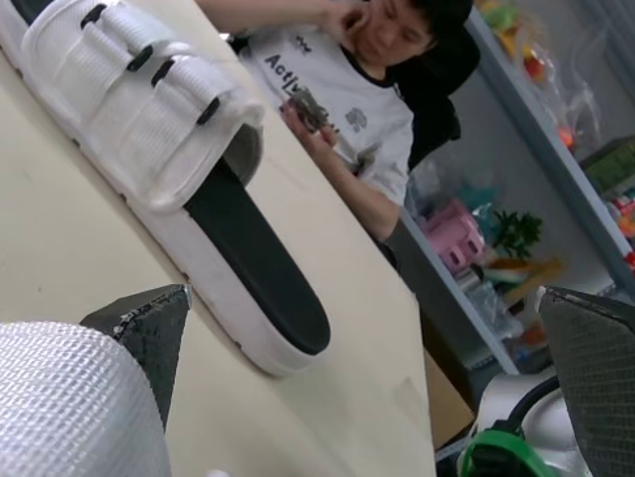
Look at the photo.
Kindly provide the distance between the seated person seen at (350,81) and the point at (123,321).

43.6 inches

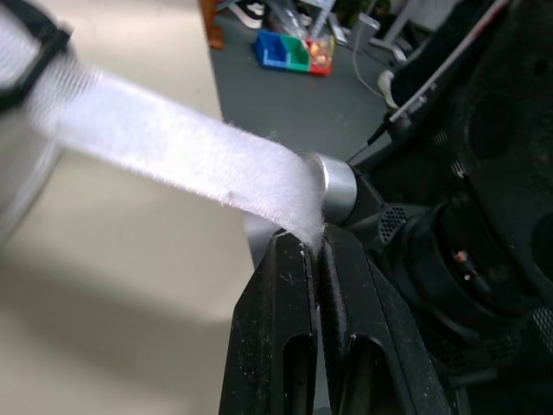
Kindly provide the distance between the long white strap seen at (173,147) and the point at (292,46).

59.0 inches

